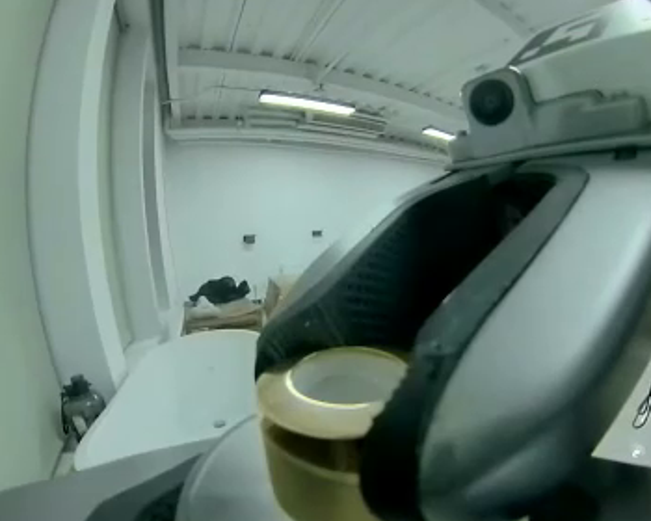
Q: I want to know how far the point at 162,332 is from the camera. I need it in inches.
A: 70.9in
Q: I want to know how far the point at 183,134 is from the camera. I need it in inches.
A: 137.2in
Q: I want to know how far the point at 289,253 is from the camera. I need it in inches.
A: 183.1in
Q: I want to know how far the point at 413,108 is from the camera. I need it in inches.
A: 145.9in
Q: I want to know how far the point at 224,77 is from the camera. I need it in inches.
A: 113.8in
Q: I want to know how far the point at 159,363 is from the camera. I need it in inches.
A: 46.9in
